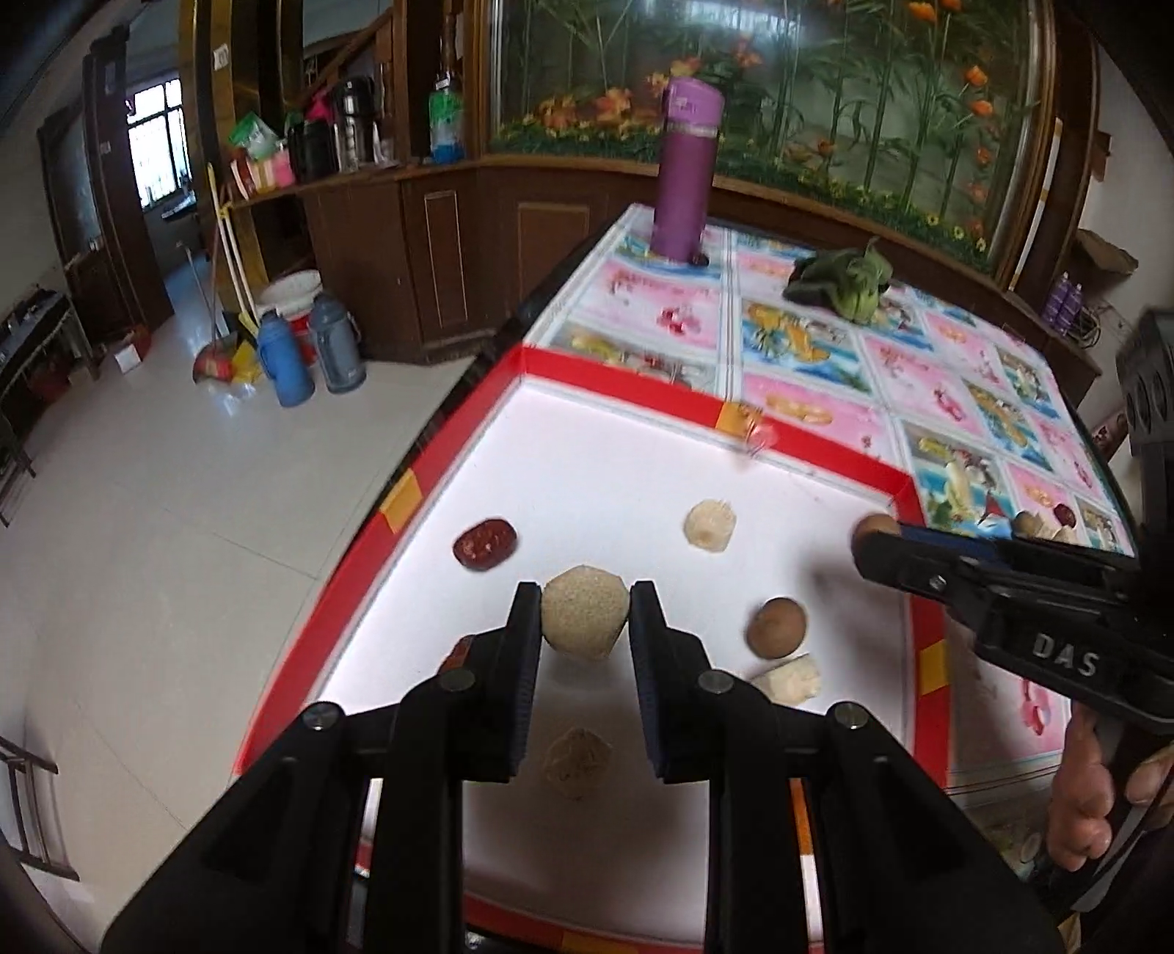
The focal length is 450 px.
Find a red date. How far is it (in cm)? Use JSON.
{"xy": [486, 544], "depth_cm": 18.1}
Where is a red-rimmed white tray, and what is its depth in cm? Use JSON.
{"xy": [593, 459], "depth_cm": 23.6}
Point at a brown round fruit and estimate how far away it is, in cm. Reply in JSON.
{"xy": [776, 630], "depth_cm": 15.9}
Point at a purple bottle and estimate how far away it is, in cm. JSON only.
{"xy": [695, 104], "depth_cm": 32.3}
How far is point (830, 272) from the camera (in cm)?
37.0
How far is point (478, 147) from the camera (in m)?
1.049
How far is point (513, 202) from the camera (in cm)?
115.8
